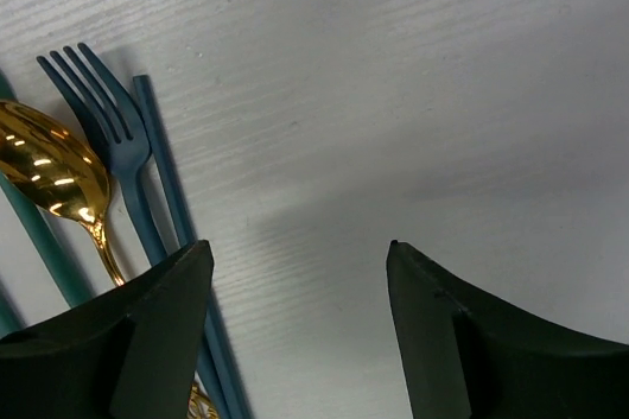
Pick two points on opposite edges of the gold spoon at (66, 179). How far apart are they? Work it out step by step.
Actual size ≈ 2.7 cm
Endpoints: (41, 206), (93, 153)
Size in pixels = √((93 - 41)² + (206 - 153)²) = 74 px
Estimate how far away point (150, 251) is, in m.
0.177
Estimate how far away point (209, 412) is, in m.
0.204
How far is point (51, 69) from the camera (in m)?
0.160
